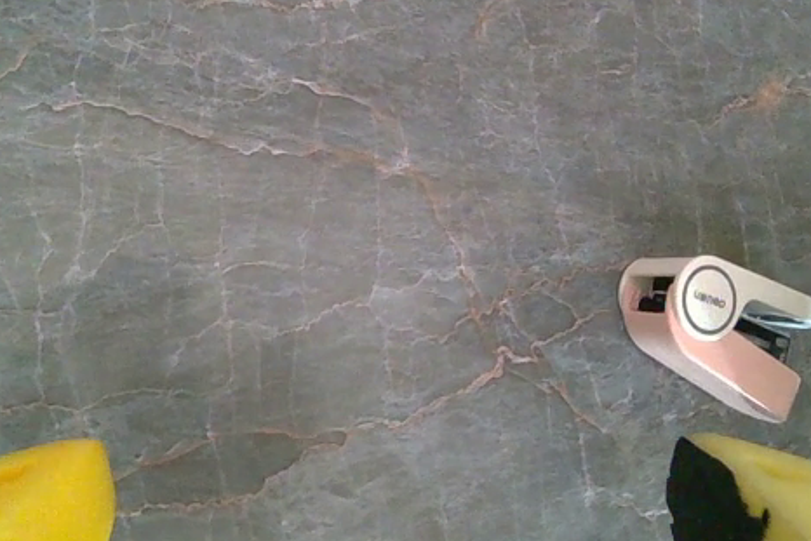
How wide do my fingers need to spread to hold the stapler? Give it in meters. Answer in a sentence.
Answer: That'd be about 0.038 m.
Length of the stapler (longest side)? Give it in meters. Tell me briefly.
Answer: Maybe 0.061 m.
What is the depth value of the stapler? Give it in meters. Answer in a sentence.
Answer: It's about 0.206 m away.
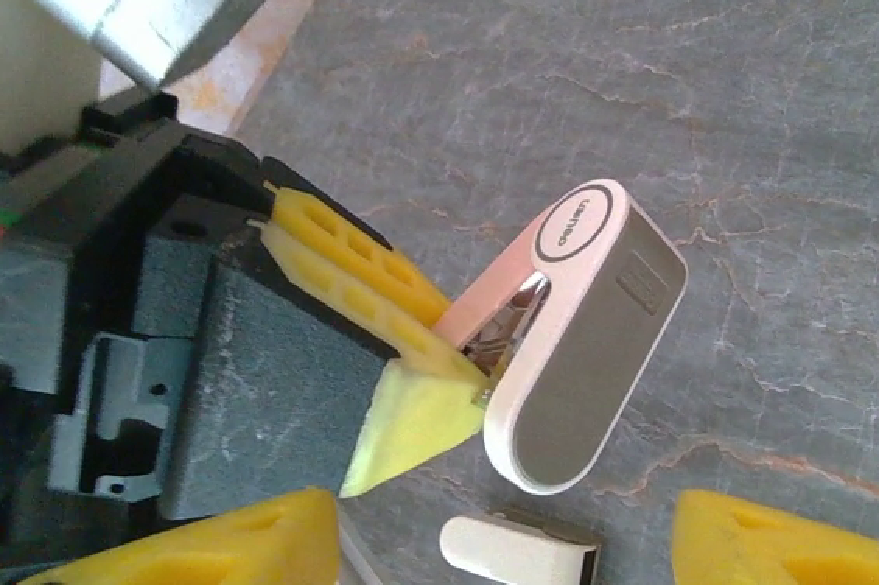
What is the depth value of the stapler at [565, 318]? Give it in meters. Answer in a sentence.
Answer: It's about 0.119 m away.
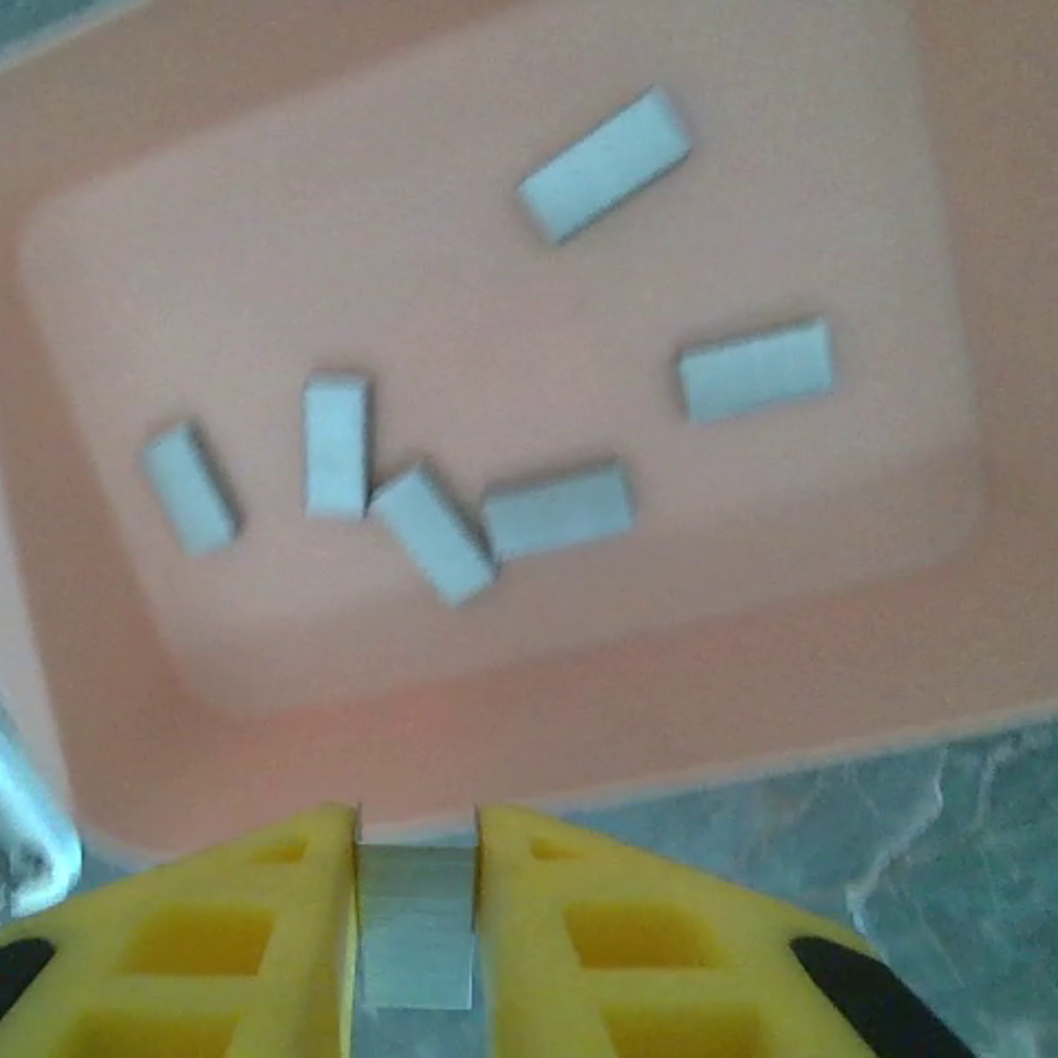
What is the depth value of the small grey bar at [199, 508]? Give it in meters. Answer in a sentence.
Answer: It's about 0.180 m away.
